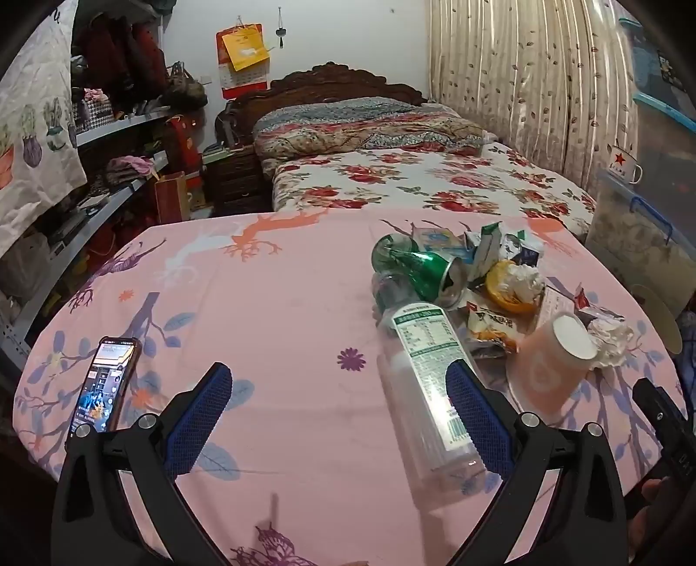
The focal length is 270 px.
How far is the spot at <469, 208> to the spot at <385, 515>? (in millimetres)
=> Approximately 776 mm.
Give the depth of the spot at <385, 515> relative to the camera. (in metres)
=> Approximately 0.139 m.
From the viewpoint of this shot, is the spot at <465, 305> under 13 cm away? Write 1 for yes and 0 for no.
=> 0
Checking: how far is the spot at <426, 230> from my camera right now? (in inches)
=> Approximately 14.4 in.
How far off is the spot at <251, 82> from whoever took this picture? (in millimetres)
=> Approximately 1563 mm.
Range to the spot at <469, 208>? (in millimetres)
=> Approximately 700 mm.
